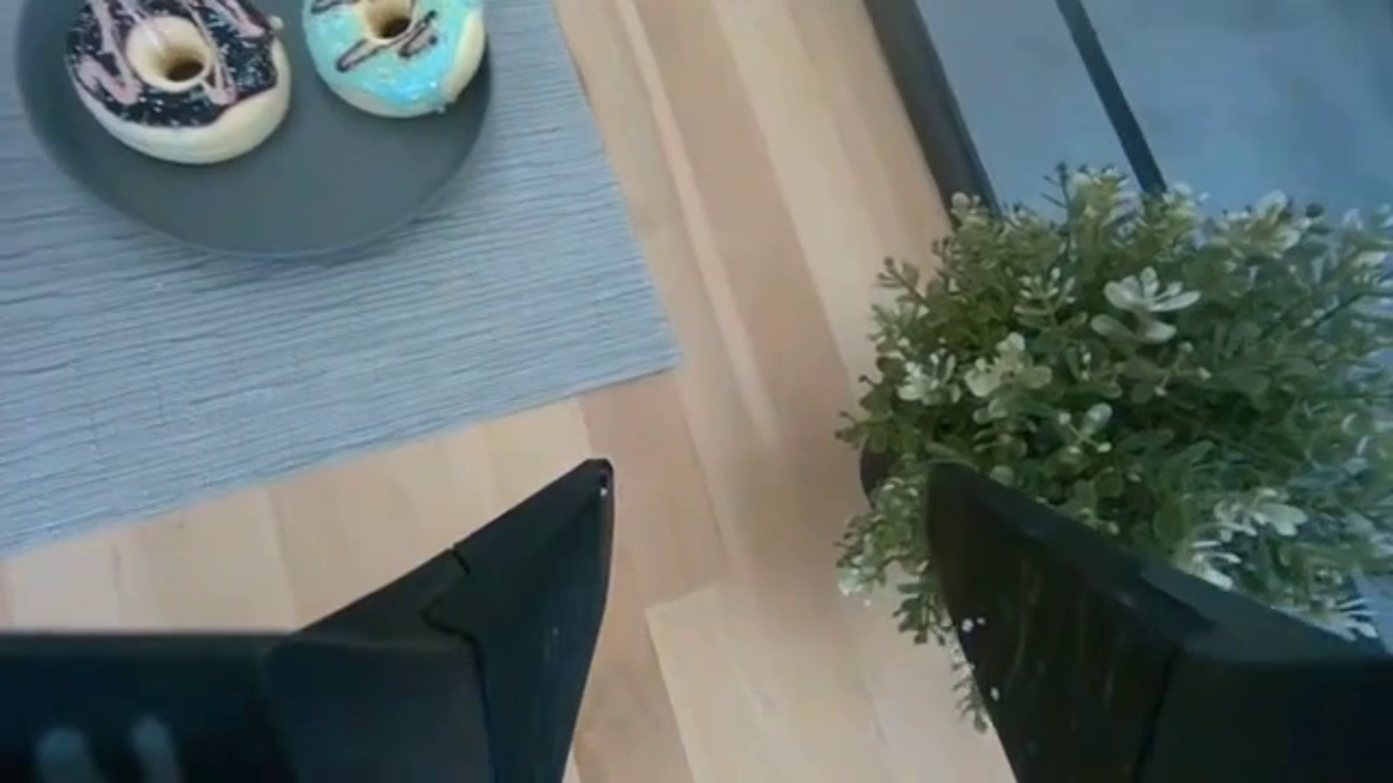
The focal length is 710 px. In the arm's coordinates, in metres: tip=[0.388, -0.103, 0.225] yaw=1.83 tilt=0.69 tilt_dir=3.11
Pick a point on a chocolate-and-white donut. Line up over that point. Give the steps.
Chocolate-and-white donut: at (177, 61)
Where the gripper would land: (602, 569)
Offset right in the image ≈ -0.202 m
Offset up in the image ≈ 0.212 m
Image right, in the arm's axes = (cos(yaw), sin(yaw)) = (cos(1.83), sin(1.83)) = (-0.256, 0.967)
Image up, in the arm's axes = (-sin(yaw), cos(yaw)) = (-0.967, -0.256)
Move = offset right · image right + offset up · image up = -0.202 · (-0.256, 0.967) + 0.212 · (-0.967, -0.256) = (-0.153, -0.250) m
New position = tip + move = (0.388, -0.103) + (-0.153, -0.250) = (0.235, -0.353) m
Length of the move = √((-0.153)² + (-0.250)²) = 0.293 m
Lined up already (within 0.02 m)? 0.293 ≥ 0.02, so no
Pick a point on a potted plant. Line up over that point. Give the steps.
Potted plant: at (1135, 344)
Where the gripper would land: (602, 569)
Offset right in the image ≈ 0.124 m
Offset up in the image ≈ 0.055 m
Image right, in the arm's axes = (cos(yaw), sin(yaw)) = (cos(1.83), sin(1.83)) = (-0.256, 0.967)
Image up, in the arm's axes = (-sin(yaw), cos(yaw)) = (-0.967, -0.256)
Move = offset right · image right + offset up · image up = 0.124 · (-0.256, 0.967) + 0.055 · (-0.967, -0.256) = (-0.085, 0.106) m
New position = tip + move = (0.388, -0.103) + (-0.085, 0.106) = (0.303, 0.003) m
Length of the move = √((-0.085)² + 0.106²) = 0.136 m
Lined up already (within 0.02 m)? 0.136 ≥ 0.02, so no
